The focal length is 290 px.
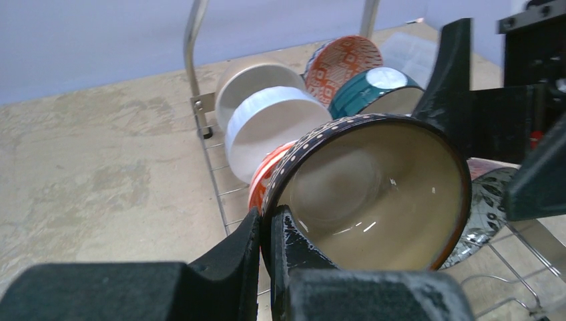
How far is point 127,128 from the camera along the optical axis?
1.466 ft

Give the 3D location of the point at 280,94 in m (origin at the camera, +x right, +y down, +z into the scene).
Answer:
(-0.006, -0.066, 0.278)

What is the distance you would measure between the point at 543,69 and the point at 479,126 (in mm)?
48

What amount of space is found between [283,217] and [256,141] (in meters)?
0.165

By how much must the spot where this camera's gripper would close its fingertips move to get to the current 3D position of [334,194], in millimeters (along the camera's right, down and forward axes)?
(34, -7, 15)

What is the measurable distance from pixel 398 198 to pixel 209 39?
1.759 feet

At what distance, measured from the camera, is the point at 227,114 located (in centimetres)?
32.5

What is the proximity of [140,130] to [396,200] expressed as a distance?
0.411 m

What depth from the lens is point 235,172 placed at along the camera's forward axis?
0.961 feet

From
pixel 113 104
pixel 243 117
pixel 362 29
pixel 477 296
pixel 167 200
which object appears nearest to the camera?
pixel 243 117

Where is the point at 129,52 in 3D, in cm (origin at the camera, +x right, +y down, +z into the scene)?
(-29.2, -20.5, 52.7)

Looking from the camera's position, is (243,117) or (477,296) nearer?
(243,117)

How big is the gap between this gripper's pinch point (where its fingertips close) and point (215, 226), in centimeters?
21.4

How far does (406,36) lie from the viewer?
58.9cm

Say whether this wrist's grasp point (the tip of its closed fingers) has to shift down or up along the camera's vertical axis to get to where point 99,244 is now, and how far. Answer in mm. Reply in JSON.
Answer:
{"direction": "down", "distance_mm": 66}

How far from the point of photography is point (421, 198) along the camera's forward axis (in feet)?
0.521

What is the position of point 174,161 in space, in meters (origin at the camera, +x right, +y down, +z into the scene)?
(-0.159, -0.003, 0.404)

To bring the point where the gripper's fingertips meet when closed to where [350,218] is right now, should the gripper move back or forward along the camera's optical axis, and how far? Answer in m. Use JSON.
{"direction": "forward", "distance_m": 0.021}

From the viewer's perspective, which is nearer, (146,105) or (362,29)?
(362,29)

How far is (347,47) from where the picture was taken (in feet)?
1.253

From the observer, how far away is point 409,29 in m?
0.728

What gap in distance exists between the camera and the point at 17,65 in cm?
47.0

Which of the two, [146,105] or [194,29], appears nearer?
[194,29]

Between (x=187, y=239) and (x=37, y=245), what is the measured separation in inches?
6.52

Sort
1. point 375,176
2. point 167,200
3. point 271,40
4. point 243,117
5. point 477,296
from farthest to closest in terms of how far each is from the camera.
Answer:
point 271,40, point 167,200, point 477,296, point 243,117, point 375,176

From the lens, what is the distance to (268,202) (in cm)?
12.3

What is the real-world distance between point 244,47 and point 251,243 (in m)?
0.588
